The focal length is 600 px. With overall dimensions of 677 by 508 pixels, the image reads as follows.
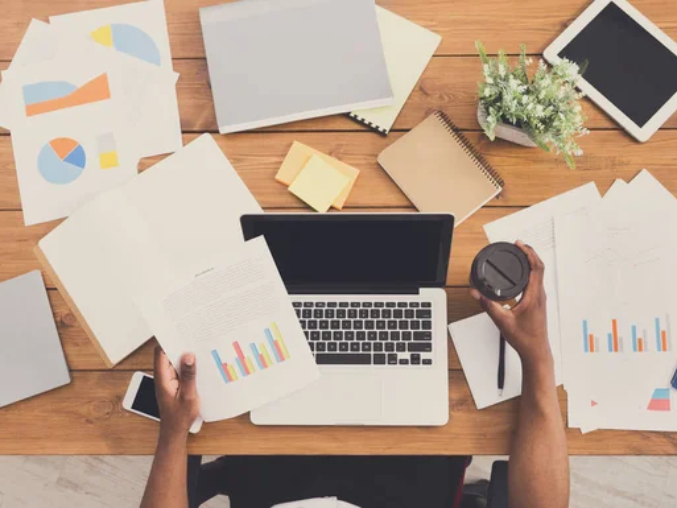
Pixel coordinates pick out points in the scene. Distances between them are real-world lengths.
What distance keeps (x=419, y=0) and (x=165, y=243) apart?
69 centimetres

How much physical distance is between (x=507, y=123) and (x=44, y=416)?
0.99 m

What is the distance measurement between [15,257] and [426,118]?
2.72ft

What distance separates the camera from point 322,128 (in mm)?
1167

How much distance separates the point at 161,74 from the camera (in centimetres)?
120

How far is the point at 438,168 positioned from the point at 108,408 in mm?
751

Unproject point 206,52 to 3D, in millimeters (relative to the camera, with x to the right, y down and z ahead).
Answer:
(-256, -392, 1176)

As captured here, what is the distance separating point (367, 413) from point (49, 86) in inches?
34.6

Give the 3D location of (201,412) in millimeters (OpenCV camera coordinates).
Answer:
(-241, 279, 1066)

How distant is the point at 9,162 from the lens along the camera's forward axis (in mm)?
1187

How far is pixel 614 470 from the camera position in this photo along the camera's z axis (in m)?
1.78

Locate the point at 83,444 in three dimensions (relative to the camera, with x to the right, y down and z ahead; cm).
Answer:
(-46, 34, 110)

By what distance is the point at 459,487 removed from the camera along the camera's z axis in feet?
4.05

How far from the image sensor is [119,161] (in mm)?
1169

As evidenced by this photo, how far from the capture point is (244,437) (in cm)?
108

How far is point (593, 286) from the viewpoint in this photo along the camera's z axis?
1.09m

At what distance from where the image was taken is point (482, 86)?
41.1 inches

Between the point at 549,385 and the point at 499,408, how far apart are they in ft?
0.33
